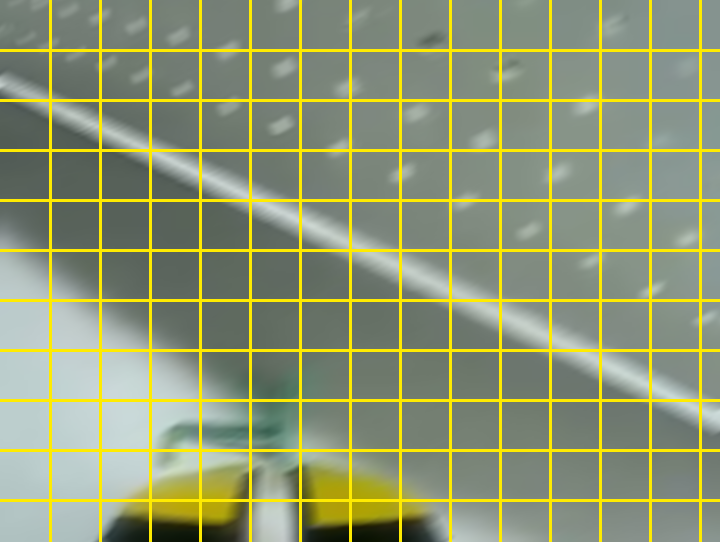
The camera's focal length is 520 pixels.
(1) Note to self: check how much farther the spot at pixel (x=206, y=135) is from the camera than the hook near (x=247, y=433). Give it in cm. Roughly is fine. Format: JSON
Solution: {"answer_cm": 5}
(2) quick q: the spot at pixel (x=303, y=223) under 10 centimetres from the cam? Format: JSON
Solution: {"answer": false}
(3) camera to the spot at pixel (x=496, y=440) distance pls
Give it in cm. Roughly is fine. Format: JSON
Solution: {"answer_cm": 17}
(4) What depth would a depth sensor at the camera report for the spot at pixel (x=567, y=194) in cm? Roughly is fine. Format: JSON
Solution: {"answer_cm": 16}
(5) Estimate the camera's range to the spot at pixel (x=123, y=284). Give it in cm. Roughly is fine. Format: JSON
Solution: {"answer_cm": 19}
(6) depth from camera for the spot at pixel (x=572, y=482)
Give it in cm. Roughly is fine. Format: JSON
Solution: {"answer_cm": 17}
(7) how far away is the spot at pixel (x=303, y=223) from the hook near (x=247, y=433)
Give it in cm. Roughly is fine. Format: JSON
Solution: {"answer_cm": 10}
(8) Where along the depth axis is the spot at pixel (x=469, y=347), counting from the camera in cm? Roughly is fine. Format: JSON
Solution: {"answer_cm": 20}
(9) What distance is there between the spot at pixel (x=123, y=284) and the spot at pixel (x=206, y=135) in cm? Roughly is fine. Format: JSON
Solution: {"answer_cm": 8}
